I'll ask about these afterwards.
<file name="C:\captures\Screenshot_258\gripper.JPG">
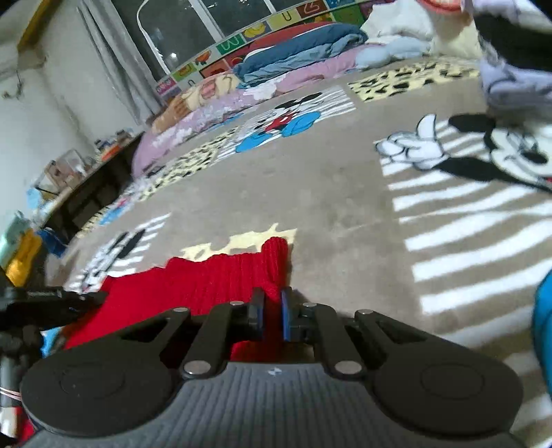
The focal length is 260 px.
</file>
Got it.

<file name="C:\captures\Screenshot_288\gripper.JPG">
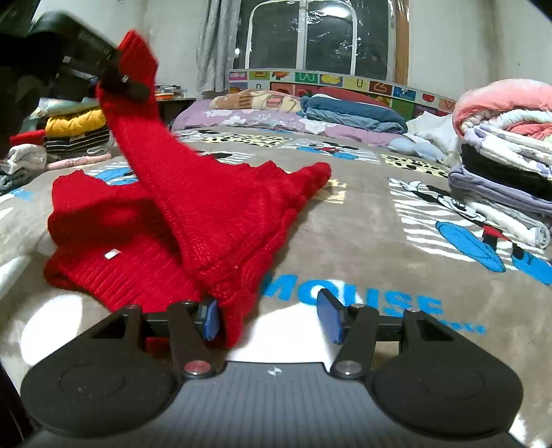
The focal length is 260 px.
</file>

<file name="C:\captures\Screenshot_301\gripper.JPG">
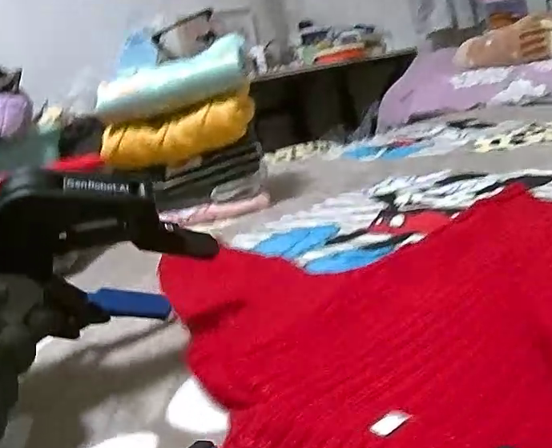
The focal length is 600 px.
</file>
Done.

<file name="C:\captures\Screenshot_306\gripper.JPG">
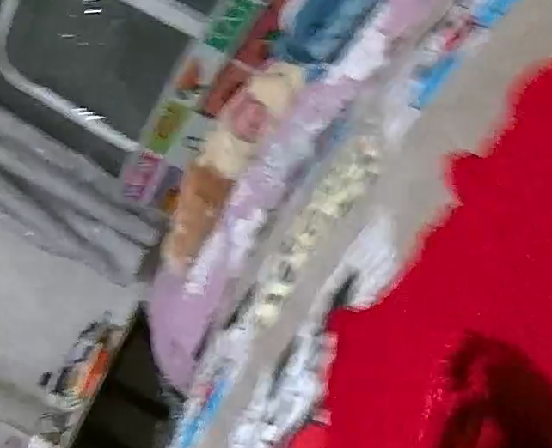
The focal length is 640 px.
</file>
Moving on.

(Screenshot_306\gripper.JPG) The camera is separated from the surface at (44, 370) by 224.0 cm.
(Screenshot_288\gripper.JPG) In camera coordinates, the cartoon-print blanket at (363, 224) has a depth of 28.3 cm.
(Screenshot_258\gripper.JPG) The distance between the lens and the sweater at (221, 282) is 17.1 cm.
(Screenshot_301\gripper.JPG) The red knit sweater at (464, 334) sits 26.1 cm from the camera.
